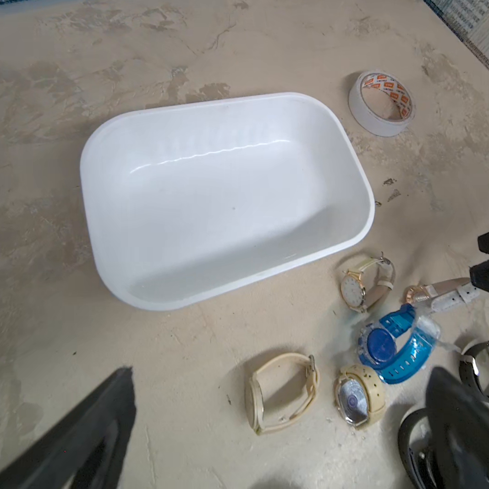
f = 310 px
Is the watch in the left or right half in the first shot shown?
right
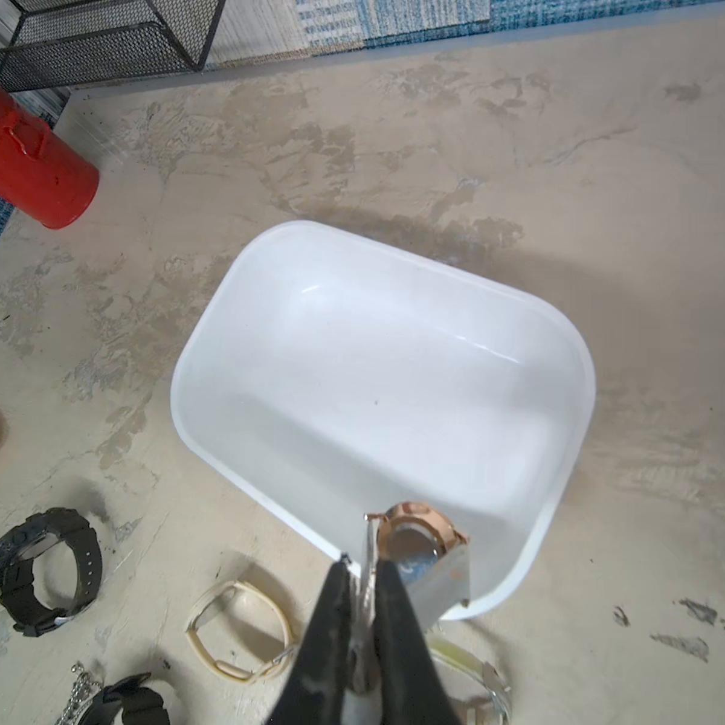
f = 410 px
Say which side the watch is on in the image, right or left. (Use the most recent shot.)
left
